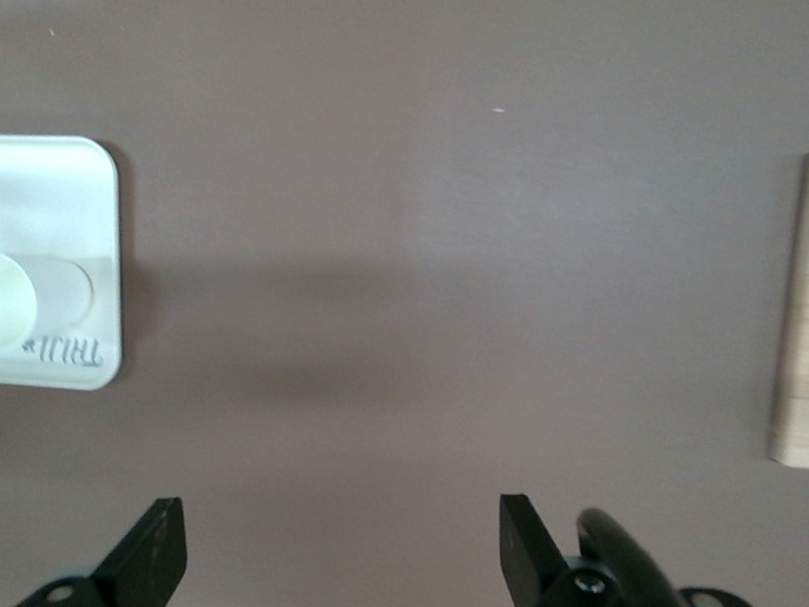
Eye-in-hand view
How far the fingers are from the wooden cutting board at (795, 397)? Reply in plain English.
The Euclidean distance from the gripper fingertips to the wooden cutting board at (795, 397) is 40.8cm.

How far left or right, up or down, and forward or back must the fingertips move to reach the cup at (3, 299)? Reply in plain English.
My fingers reach the cup at (3, 299) once I move 29.0cm left, 3.6cm up and 27.6cm forward.

